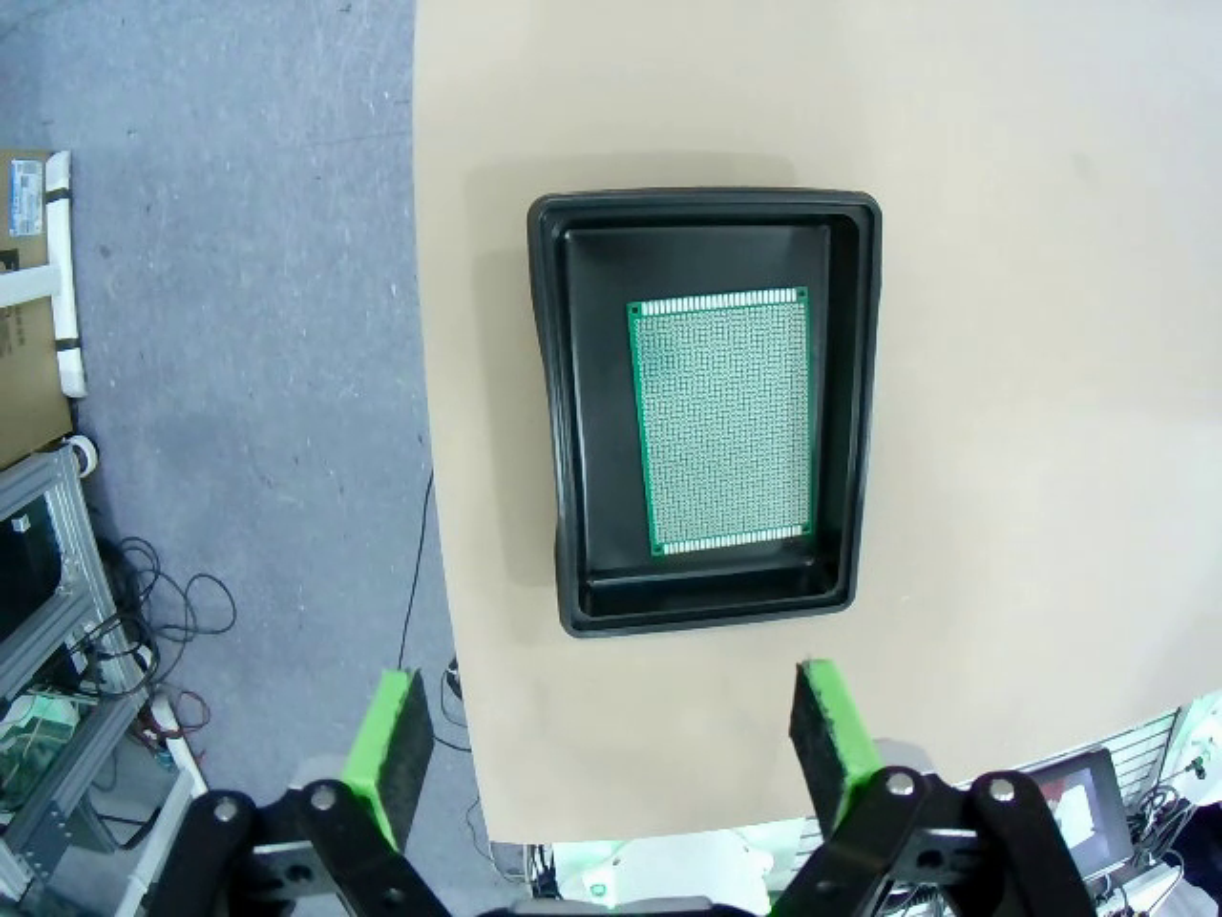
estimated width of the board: 79 mm
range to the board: 304 mm
